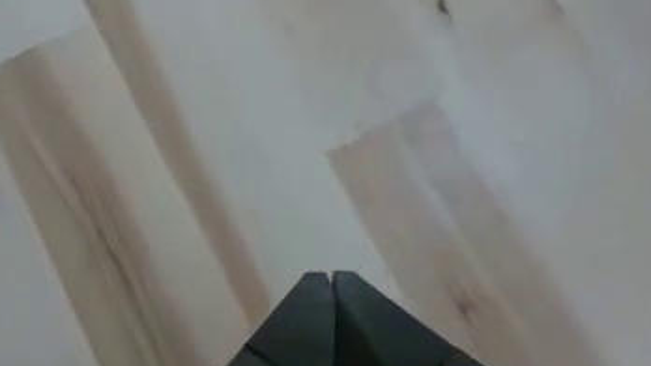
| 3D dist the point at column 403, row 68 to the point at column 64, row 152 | 0.108 metres. |
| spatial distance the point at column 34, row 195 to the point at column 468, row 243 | 0.131 metres. |
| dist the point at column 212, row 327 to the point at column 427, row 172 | 0.079 metres. |
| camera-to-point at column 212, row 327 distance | 0.173 metres. |
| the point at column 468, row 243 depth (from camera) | 0.184 metres. |
